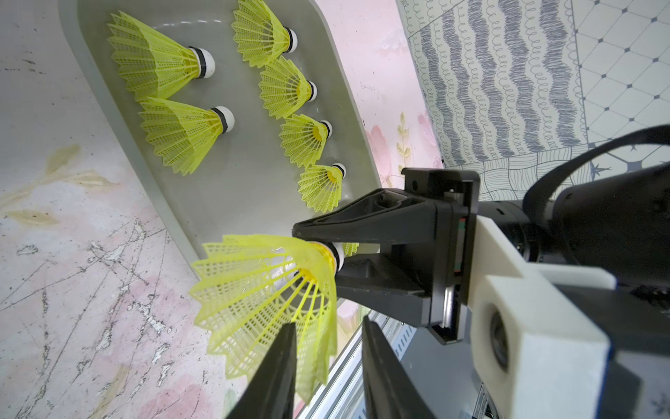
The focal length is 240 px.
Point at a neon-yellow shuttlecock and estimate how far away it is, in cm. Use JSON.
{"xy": [159, 66], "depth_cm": 19.0}
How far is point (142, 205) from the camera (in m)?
0.22
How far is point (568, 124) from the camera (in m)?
0.49
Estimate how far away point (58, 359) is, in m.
0.18
